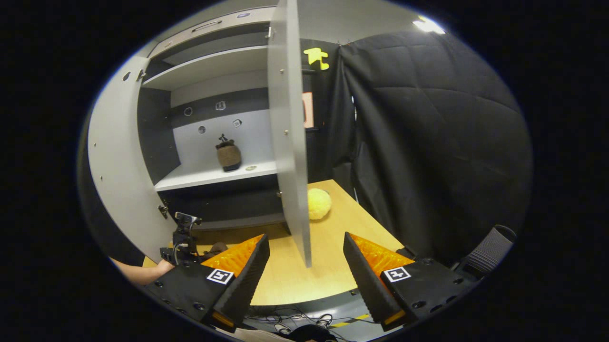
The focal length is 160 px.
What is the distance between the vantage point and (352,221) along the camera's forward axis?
0.652 m

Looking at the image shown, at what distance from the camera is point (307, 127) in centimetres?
104.5

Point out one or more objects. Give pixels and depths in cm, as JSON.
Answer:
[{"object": "wooden floor", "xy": [333, 266], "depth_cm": 42.8}]

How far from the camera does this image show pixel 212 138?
599 millimetres

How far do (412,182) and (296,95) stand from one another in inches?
33.46

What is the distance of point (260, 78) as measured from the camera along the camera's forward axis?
1.777ft

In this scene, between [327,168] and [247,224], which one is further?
[327,168]

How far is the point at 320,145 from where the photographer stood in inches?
45.01

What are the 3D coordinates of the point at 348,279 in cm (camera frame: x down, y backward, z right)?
(38.2, -36.4, 14.0)

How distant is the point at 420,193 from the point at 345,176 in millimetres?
618

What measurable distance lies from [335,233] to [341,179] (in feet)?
2.237

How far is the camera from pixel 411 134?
63.1 cm

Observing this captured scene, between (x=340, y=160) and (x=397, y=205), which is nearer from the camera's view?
(x=397, y=205)

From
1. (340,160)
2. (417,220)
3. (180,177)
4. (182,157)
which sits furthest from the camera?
(340,160)

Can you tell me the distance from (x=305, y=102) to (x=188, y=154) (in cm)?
82.8

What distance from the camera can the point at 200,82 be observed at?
0.455m

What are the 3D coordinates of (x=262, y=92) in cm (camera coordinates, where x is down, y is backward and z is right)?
(-41.9, -58.0, -18.9)

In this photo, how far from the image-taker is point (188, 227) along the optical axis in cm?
28.7
